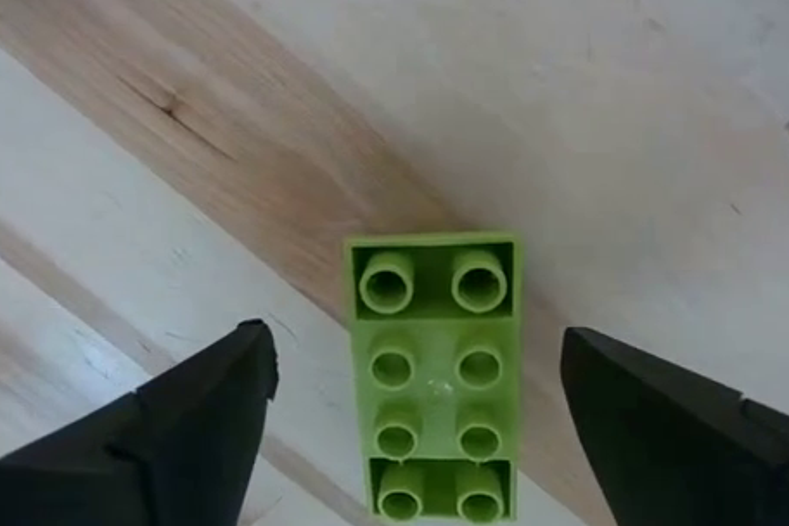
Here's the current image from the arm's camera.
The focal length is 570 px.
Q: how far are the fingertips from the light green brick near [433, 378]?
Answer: 0.006 meters
